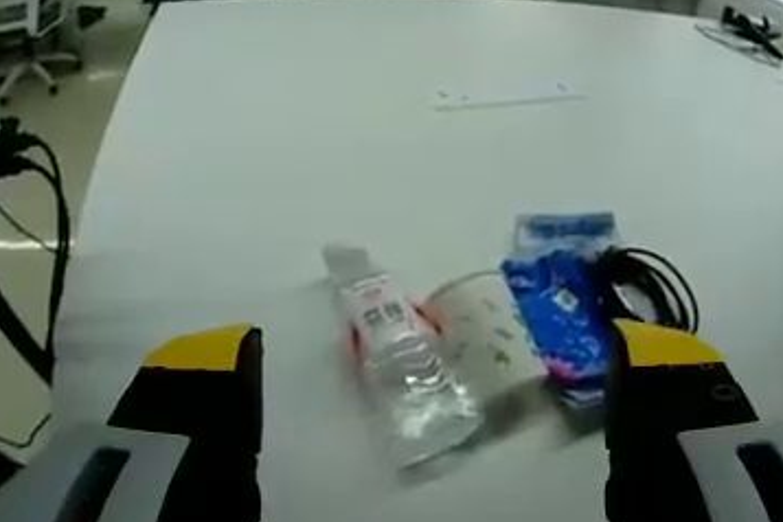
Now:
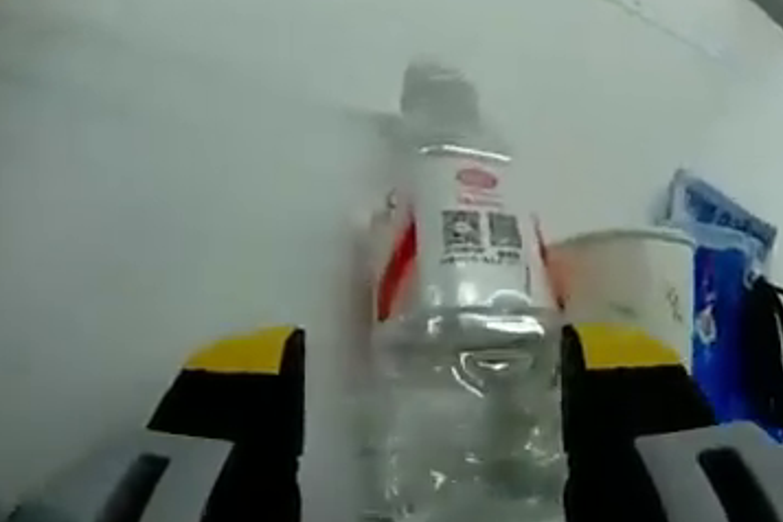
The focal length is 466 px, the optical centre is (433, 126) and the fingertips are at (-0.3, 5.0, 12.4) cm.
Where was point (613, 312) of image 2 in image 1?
[461, 322]
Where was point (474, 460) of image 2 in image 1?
[436, 420]
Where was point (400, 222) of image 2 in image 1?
[348, 327]
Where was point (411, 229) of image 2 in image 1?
[354, 327]
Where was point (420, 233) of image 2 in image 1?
[358, 327]
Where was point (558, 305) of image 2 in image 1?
[435, 330]
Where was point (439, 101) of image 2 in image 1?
[346, 265]
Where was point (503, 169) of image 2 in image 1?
[383, 283]
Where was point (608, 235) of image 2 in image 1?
[443, 288]
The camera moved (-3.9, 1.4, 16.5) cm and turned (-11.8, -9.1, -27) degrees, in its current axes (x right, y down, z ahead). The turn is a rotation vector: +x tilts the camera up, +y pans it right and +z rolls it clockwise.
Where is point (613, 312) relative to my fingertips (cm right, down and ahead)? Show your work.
In image 1: (461, 322)
Lens distortion: too large to triangulate
Estimated depth ≈ 13.0 cm
Right of the camera ≈ 5.6 cm
Down from the camera ≈ 5.8 cm
Offset = (right, down, depth) - fingertips = (5.6, 5.8, 13.0) - (-0.3, 5.0, 12.4) = (5.9, 0.8, 0.6) cm
Between the fingers? no
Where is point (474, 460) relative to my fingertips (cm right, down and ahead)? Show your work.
In image 1: (436, 420)
Lens distortion: significant, but it mostly cancels in the depth
Without the rotation = (436, 420) rotated by (11.8, 9.1, 27) degrees = (404, 290)
Disparity in y = 290 - 460 = -170 px
Pixels from centre = 290 - 126 = 164 px
Depth = (focal length * move down - pixels from centre * move ahead) / disparity = (466 * 1.4 - 164 * 16.5) / (-170) = (652.4 - 2706) / (-170) = -2053.6 / (-170) = 12.1 cm
Right of the camera ≈ 1.3 cm
Down from the camera ≈ 10.7 cm
Offset = (right, down, depth) - fingertips = (1.3, 10.7, 12.1) - (-0.3, 5.0, 12.4) = (1.6, 5.7, -0.3) cm
Between the fingers? no
